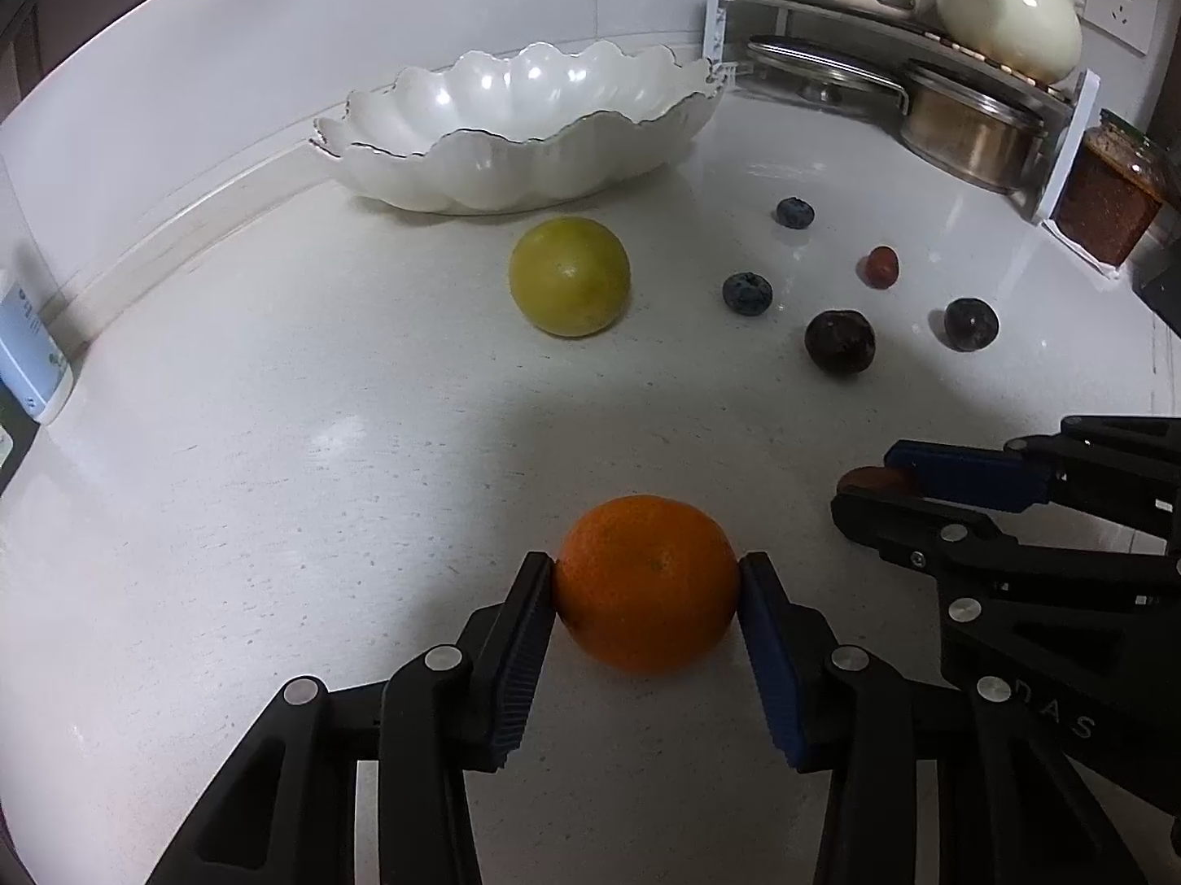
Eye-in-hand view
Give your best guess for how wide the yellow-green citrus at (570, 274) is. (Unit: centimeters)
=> about 4.7 centimeters
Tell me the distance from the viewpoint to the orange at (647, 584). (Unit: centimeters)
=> about 10.3 centimeters
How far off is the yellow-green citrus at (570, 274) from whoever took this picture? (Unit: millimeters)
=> about 176 millimeters
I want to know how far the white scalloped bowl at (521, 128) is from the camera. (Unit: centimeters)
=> about 35.1 centimeters
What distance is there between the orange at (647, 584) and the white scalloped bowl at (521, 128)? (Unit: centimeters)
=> about 39.3 centimeters
